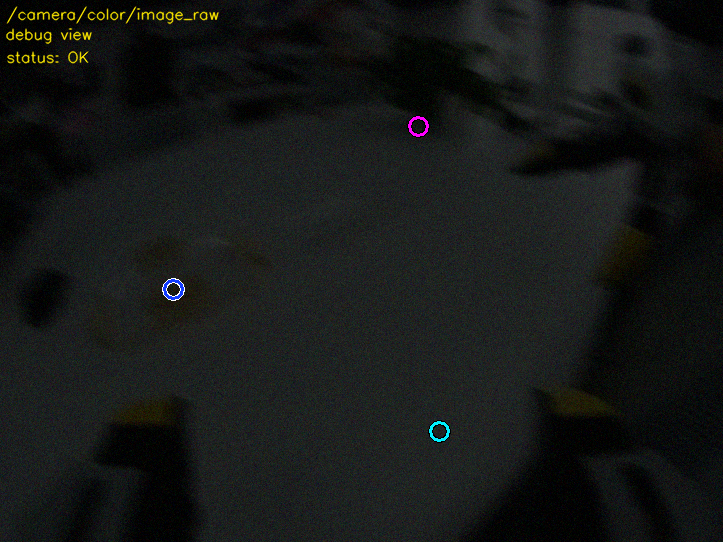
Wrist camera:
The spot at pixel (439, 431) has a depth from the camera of 18cm.
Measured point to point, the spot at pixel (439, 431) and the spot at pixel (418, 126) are 88cm apart.
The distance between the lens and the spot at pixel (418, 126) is 87cm.
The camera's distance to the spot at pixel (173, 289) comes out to 24cm.
